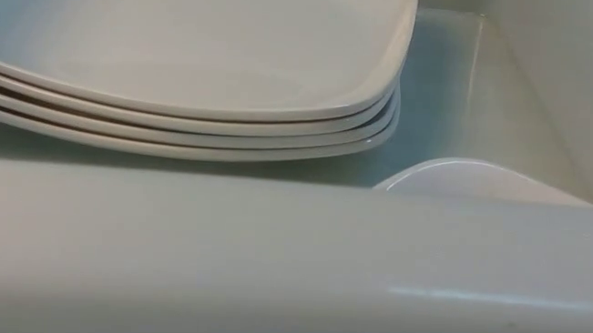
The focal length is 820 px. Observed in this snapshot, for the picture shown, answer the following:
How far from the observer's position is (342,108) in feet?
1.206

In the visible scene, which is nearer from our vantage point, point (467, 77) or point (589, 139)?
point (589, 139)

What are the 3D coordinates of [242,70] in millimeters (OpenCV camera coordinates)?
(-28, -50, 433)

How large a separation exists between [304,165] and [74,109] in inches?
4.48

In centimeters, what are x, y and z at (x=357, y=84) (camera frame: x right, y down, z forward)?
(3.1, -4.1, 41.6)

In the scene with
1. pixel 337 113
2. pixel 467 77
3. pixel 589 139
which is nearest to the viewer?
pixel 337 113

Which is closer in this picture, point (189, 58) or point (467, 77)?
point (189, 58)

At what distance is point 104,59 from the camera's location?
42.2cm

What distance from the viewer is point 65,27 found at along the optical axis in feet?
1.449

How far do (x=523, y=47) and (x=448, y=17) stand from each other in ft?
0.278

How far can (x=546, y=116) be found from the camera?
49.2cm

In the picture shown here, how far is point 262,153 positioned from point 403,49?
106mm

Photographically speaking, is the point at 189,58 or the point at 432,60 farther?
the point at 432,60

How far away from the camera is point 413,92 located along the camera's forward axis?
1.668ft

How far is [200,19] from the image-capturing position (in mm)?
480

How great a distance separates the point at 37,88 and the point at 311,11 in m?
0.191

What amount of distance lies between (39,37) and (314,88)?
0.461ft

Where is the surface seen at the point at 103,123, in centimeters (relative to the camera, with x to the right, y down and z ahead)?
(-8.6, -1.9, 37.4)

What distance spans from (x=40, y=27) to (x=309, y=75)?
0.140m

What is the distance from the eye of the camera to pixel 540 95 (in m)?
0.508

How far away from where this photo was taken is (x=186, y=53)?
0.443 metres

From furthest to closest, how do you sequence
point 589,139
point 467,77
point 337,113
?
1. point 467,77
2. point 589,139
3. point 337,113

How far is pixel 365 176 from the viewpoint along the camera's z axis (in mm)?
419
